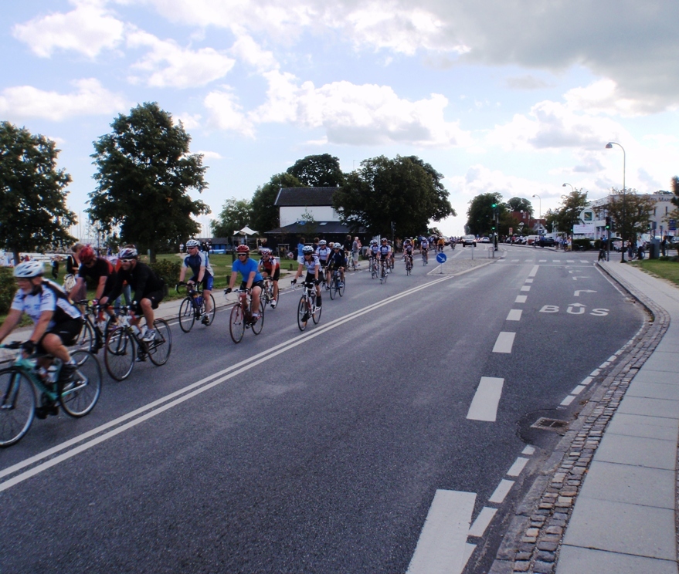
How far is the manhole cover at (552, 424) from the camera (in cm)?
641.4
